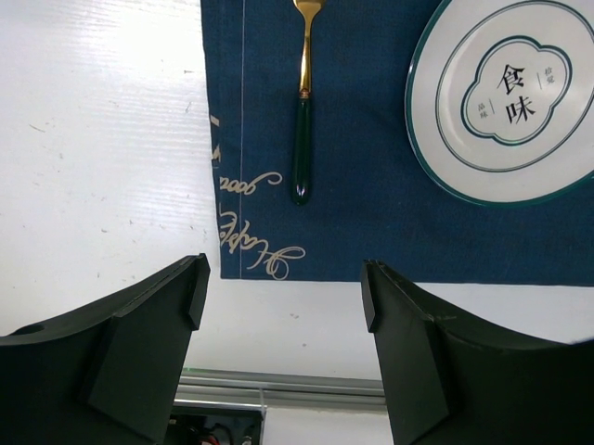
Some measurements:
Q1. depth from camera for the point at (174, 142)
Give it in inches. No need to be exact.
A1. 11 inches

Q2. Measure the straight-line distance from the plate at (506, 96) to the mat at (371, 213). Give it in inches. No need to be exact.
A2. 5 inches

Q3. How distant is the point at (174, 142) from the point at (171, 109)? Give it in inches. No need to be exact.
A3. 1 inch

